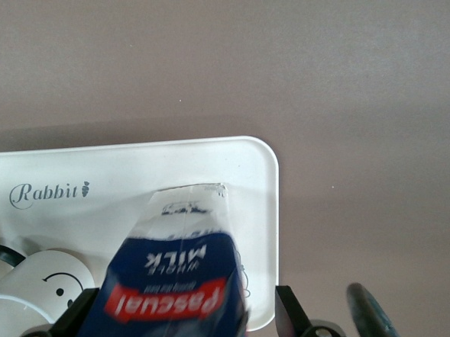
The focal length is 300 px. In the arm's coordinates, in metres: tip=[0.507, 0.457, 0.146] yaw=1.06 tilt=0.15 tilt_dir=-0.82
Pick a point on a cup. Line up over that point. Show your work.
Cup: at (34, 293)
Going straight down, the gripper lands at: (201, 205)
Error right in the picture ≈ -0.138 m
Error up in the picture ≈ -0.053 m
Picture right, in the arm's axes = (cos(yaw), sin(yaw)) = (cos(1.06), sin(1.06)) = (0.489, 0.872)
Picture up, in the arm's axes = (-sin(yaw), cos(yaw)) = (-0.872, 0.489)
Move = error right × picture right + error up × picture up = -0.138 × (0.489, 0.872) + (-0.053) × (-0.872, 0.489) = (-0.021, -0.146) m
Goal = tip + move = (0.507, 0.457) + (-0.021, -0.146) = (0.486, 0.311) m
Distance to move = √((-0.021)² + (-0.146)²) = 0.148 m
Lined up before moving (within 0.02 m)? 0.148 ≥ 0.02, so no
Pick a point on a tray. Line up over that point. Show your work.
Tray: at (76, 201)
Going straight down, the gripper lands at: (201, 205)
Error right in the picture ≈ -0.130 m
Error up in the picture ≈ 0.005 m
Picture right, in the arm's axes = (cos(yaw), sin(yaw)) = (cos(1.06), sin(1.06)) = (0.489, 0.872)
Picture up, in the arm's axes = (-sin(yaw), cos(yaw)) = (-0.872, 0.489)
Move = error right × picture right + error up × picture up = -0.130 × (0.489, 0.872) + 0.005 × (-0.872, 0.489) = (-0.068, -0.111) m
Goal = tip + move = (0.507, 0.457) + (-0.068, -0.111) = (0.439, 0.346) m
Distance to move = √((-0.068)² + (-0.111)²) = 0.130 m
Lined up before moving (within 0.02 m)? 0.130 ≥ 0.02, so no
